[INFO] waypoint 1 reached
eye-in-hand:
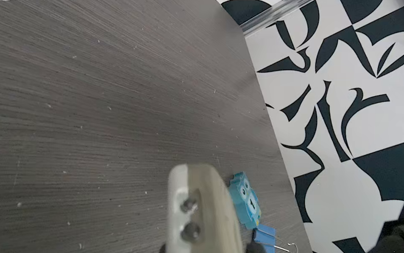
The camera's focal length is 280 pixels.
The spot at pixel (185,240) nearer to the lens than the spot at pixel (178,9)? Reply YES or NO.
YES.
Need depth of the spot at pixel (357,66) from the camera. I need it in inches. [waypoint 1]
It's roughly 29.7 inches from the lens.
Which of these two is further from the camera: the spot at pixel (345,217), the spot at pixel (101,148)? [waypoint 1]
The farther one is the spot at pixel (345,217).
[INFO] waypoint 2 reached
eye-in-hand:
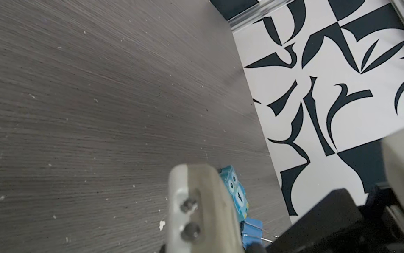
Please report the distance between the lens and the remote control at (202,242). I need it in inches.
I'd say 2.9 inches.
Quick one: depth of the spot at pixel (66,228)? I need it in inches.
It's about 8.2 inches away.
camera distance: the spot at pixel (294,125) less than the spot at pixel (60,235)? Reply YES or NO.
NO.
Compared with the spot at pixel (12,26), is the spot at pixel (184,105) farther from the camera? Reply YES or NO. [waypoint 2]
YES.
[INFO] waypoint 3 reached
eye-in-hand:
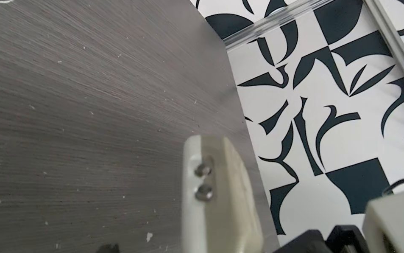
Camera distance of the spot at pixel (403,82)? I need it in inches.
Estimated at 28.5 inches.
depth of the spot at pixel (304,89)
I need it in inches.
Somewhere near 32.9 inches.
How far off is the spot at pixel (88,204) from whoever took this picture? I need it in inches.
The spot at pixel (88,204) sits about 9.8 inches away.
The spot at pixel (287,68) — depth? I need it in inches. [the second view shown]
The camera is 33.1 inches from the spot at pixel (287,68).
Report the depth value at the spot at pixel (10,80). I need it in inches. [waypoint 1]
I'd say 8.0 inches.
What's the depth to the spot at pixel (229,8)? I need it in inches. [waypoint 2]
Roughly 34.3 inches from the viewpoint.
